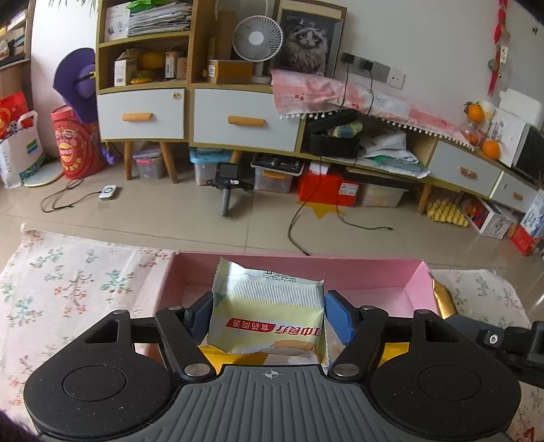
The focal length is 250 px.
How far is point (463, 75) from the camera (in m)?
0.80
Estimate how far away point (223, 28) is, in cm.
66.6
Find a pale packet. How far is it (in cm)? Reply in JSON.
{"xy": [268, 306], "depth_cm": 13.8}
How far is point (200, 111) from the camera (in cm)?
75.6
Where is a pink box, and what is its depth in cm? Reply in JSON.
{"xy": [416, 282], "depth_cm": 24.2}
